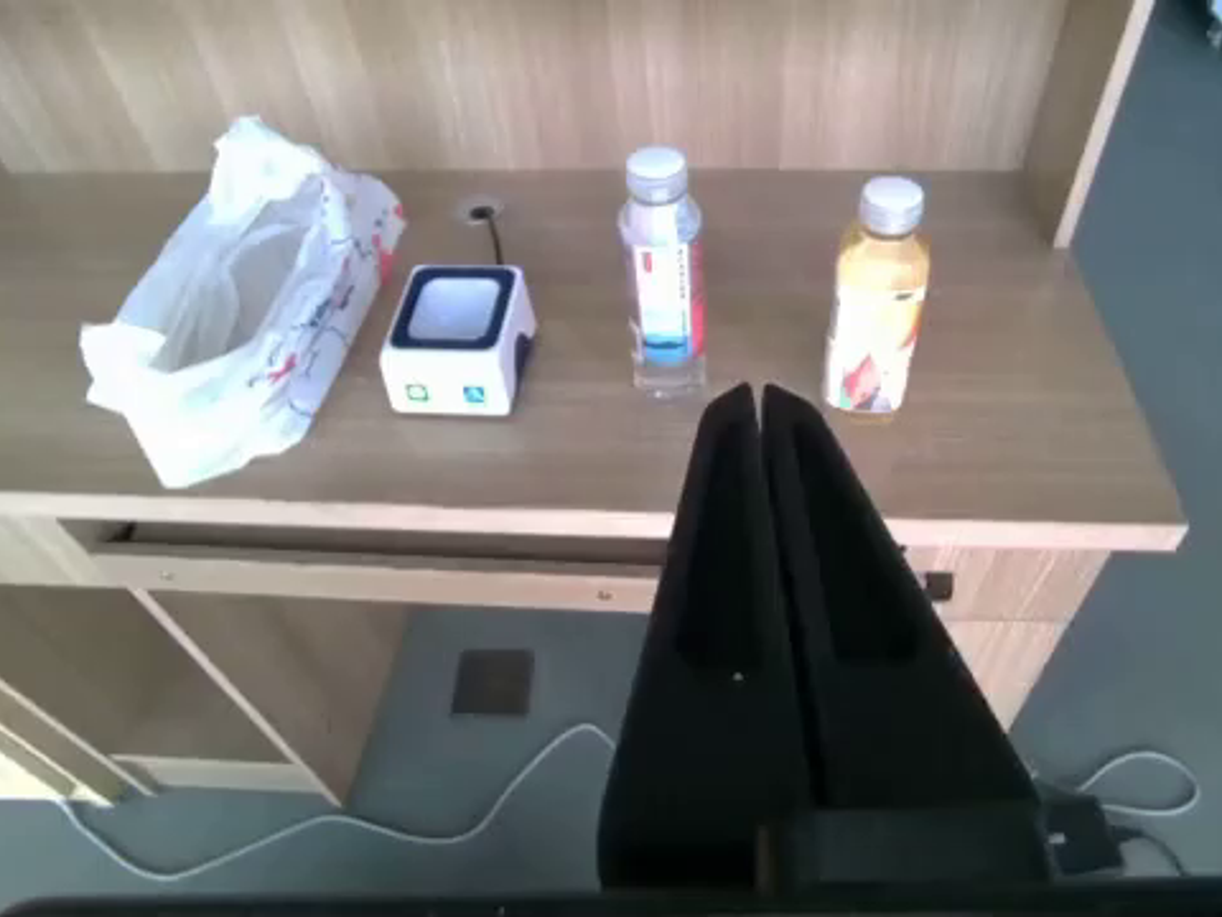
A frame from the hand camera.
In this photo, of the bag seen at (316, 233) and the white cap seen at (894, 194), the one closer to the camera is the white cap.
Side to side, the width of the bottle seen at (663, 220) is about 4.9 centimeters.
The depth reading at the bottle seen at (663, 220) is 53.6 centimeters.
